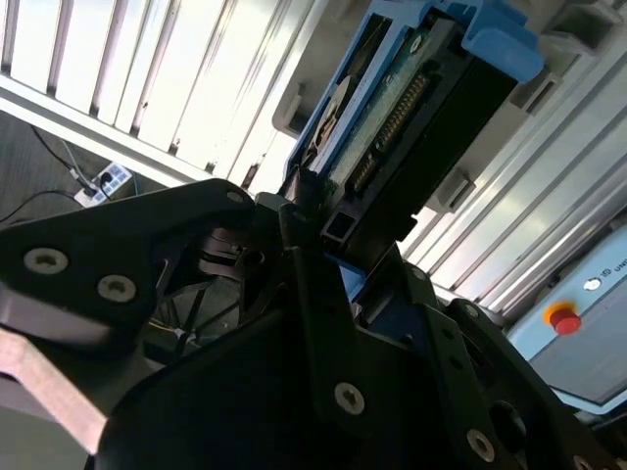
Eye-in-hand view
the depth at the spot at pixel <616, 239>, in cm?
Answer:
39.6 cm
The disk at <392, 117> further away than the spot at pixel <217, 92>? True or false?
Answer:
false
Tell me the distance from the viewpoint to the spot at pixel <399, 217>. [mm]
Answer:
114 mm
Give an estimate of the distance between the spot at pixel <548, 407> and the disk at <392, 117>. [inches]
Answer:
3.2 in
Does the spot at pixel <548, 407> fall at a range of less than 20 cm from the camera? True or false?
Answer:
true
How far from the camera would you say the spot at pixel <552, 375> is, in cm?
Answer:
50.8 cm
